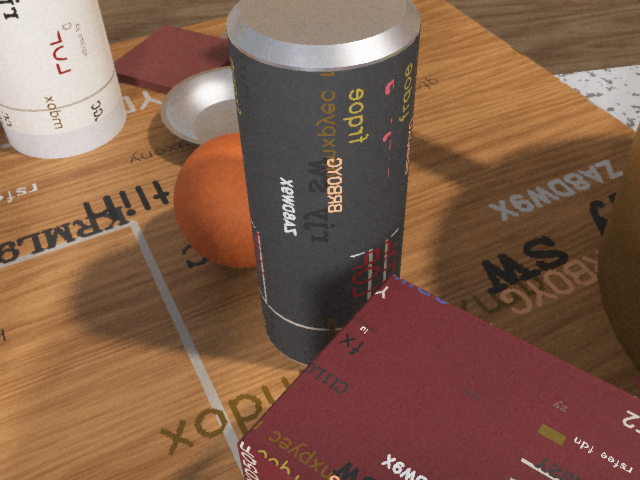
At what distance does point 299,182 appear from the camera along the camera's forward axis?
0.196m

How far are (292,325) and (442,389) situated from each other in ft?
0.299

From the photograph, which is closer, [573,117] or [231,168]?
[231,168]

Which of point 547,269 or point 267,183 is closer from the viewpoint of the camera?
point 267,183

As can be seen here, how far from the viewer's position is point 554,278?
11.53 inches

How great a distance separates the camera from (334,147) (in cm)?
18.6

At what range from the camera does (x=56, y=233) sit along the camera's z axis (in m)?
0.320

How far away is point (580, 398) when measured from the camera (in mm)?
160

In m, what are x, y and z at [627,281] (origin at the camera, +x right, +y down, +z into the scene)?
(0.114, 0.015, 0.257)

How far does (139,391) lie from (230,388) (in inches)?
1.34

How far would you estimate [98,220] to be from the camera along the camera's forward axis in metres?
0.326

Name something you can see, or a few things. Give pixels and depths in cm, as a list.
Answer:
- can (323,154): 18.8 cm

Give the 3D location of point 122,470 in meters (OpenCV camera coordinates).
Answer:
(-0.067, 0.078, 0.235)

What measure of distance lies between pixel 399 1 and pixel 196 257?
0.525ft

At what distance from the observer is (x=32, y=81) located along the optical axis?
1.083 feet

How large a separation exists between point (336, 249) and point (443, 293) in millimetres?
90

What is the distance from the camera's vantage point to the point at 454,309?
0.180m

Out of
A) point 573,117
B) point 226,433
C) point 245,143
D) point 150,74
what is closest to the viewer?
point 245,143
